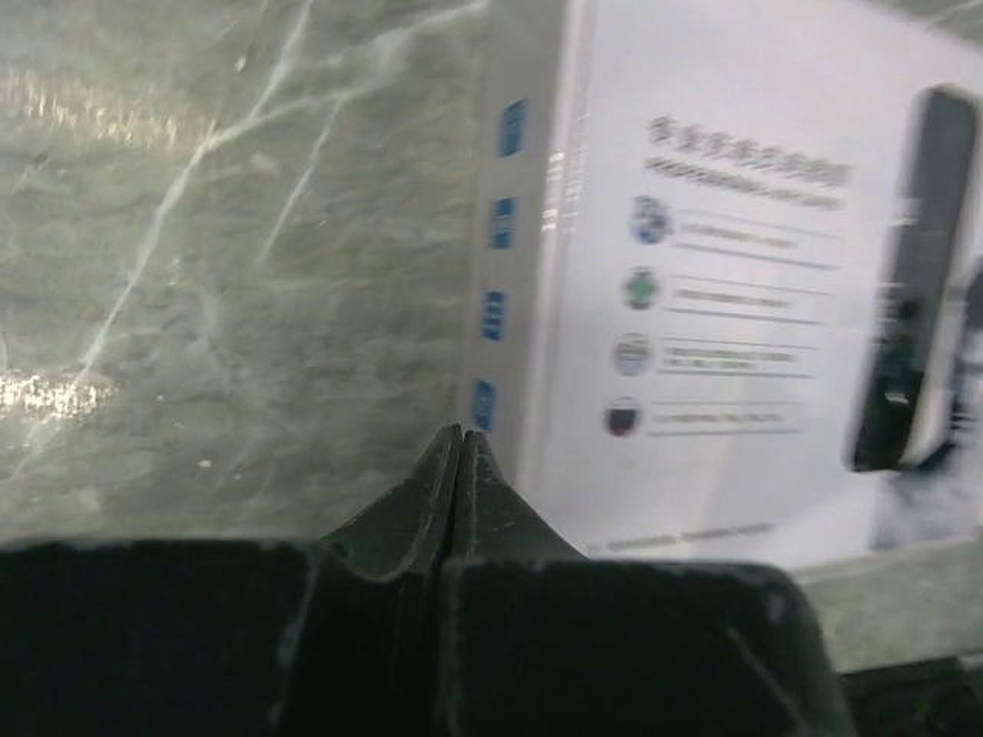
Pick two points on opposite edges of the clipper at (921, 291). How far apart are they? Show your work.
Physical span ~ 14.9 cm
Endpoints: (890, 468), (957, 93)
Span in pixels = sqrt((957 - 890)**2 + (468 - 93)**2) = 381 px
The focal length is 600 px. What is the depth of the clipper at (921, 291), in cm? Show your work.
Distance = focal length * physical span / span in pixels = 600 * 14.9 / 381 = 23.5 cm
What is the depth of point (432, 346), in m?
0.222
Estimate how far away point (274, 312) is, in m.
0.197
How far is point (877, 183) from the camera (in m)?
0.215
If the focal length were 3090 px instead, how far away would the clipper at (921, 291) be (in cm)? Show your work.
Distance = focal length * physical span / span in pixels = 3090 * 14.9 / 381 = 120.8 cm
